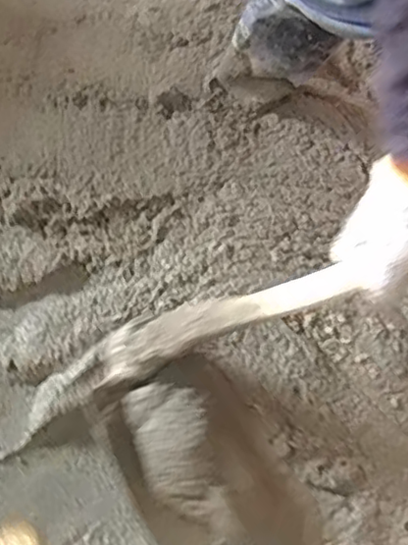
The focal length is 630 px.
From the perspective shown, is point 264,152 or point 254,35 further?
point 264,152

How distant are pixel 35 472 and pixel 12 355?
0.527 feet

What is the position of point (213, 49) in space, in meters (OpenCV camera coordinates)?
(0.016, -0.370, 1.013)

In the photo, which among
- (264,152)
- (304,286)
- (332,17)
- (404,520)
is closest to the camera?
(304,286)

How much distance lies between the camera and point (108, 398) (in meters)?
0.776

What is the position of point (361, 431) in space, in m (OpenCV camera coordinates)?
(0.197, 0.198, 0.849)

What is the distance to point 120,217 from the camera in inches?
35.61

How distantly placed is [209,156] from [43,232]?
27.4cm

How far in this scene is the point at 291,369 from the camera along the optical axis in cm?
84.2

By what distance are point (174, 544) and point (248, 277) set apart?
0.339 m

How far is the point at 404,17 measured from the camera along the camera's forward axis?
42.6cm

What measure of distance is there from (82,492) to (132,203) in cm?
40.4

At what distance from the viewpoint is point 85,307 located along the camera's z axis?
88.1 centimetres

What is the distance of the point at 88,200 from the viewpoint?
903 mm

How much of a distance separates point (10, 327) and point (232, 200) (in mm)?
379

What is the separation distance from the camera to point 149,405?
0.780m

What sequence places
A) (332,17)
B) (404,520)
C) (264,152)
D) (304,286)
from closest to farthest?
(304,286), (332,17), (404,520), (264,152)

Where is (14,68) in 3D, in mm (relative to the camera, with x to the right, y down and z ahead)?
(-321, -345, 1009)

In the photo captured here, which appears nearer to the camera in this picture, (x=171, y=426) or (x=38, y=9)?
(x=171, y=426)

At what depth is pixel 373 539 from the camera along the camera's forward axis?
83.6 centimetres

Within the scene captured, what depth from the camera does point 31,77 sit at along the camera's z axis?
100.0cm

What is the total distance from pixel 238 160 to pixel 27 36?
0.467 meters

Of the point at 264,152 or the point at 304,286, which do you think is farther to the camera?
the point at 264,152
